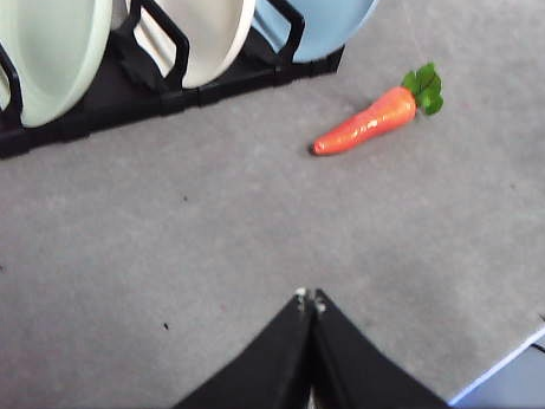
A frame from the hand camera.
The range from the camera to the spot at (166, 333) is 0.394 meters.
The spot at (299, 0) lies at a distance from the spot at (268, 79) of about 0.107 meters.
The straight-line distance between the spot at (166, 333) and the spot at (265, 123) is 0.255 meters.
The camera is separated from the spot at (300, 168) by 0.528 meters.
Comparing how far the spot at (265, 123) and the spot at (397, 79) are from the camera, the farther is the spot at (397, 79).
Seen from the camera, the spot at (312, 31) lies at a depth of 0.601 meters.
